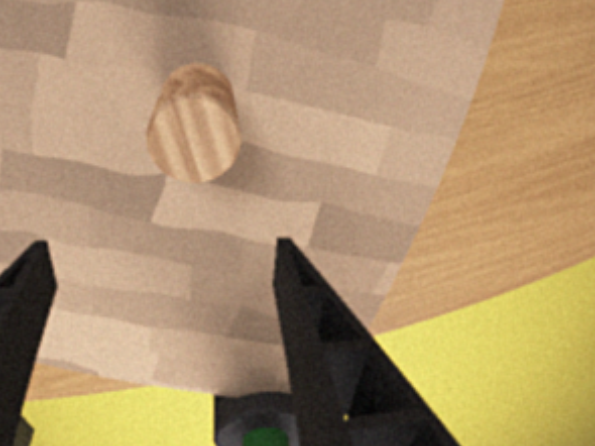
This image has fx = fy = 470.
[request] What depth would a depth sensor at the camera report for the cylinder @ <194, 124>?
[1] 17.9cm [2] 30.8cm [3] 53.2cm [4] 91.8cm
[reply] [1]
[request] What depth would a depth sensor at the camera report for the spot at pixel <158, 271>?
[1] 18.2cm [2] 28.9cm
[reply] [2]
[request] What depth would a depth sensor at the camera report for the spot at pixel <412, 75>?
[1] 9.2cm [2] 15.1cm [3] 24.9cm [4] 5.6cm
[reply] [3]
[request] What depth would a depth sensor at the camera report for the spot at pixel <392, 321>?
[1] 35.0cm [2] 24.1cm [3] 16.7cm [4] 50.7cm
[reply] [1]
